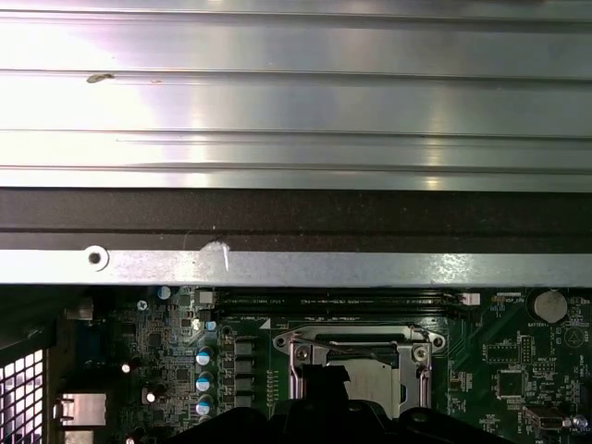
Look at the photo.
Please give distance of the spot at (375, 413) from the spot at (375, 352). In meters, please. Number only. 0.110
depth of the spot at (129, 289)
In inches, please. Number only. 8.5
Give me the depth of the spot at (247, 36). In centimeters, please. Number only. 24.3
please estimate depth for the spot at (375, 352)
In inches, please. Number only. 8.4
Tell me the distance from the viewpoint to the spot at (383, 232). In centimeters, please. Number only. 7.0
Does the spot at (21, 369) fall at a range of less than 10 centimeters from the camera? Nope
